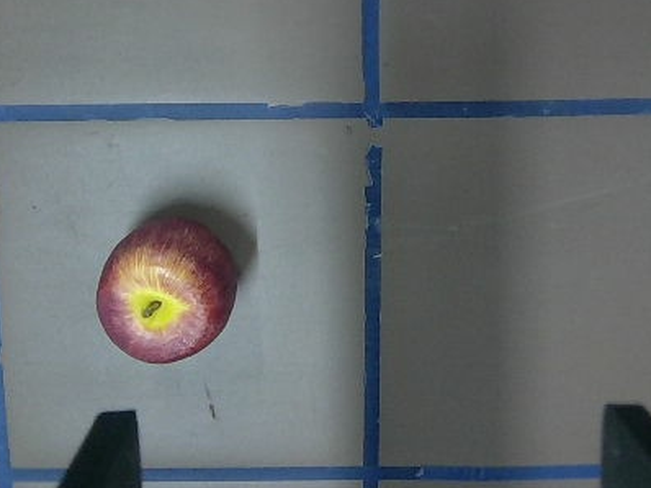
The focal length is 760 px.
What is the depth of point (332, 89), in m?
0.455
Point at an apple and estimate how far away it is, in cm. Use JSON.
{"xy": [166, 293], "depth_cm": 41.8}
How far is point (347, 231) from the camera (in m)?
0.471
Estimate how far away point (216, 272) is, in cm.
42.7
